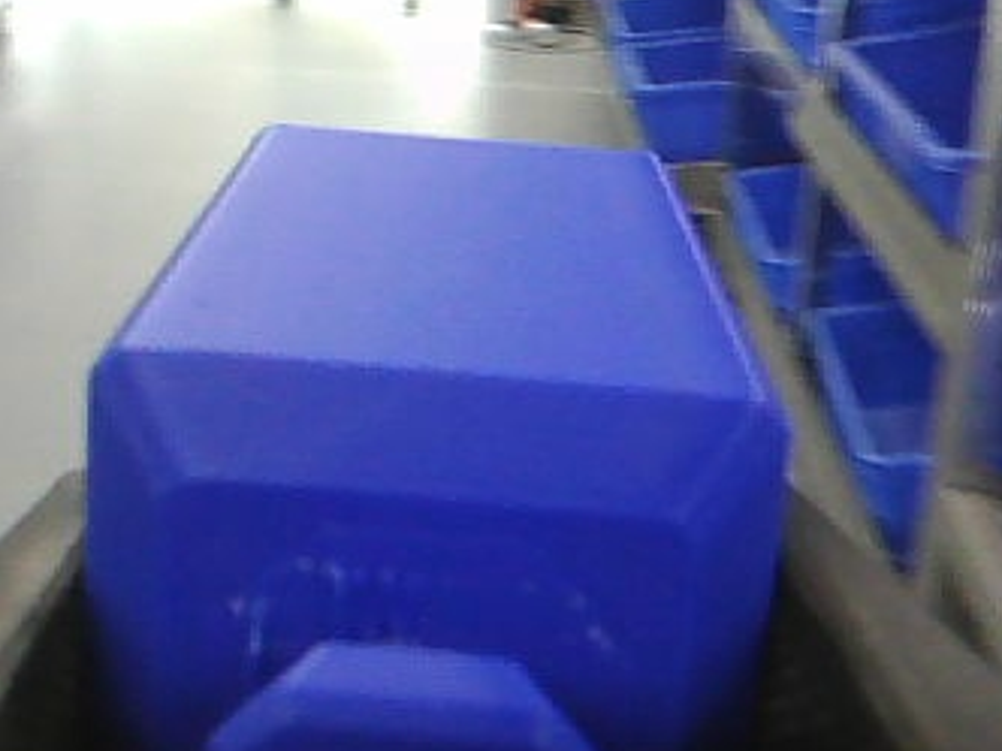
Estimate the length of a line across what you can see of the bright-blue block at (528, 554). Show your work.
Physical span ≈ 4.6 cm
Edge pixels: (86, 554), (777, 554)
Apparent span = 777 − 86 = 691 px
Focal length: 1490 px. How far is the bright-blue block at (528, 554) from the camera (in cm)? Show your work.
Distance from the camera = focal length × physical span / apparent span = 1490 × 4.6 / 691 = 9.9 cm
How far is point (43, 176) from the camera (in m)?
3.350
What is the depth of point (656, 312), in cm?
11.1
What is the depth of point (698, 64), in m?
3.223
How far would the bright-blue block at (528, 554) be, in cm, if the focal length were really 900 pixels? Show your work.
Distance from the camera = focal length × physical span / apparent span = 900 × 4.6 / 691 = 6.0 cm
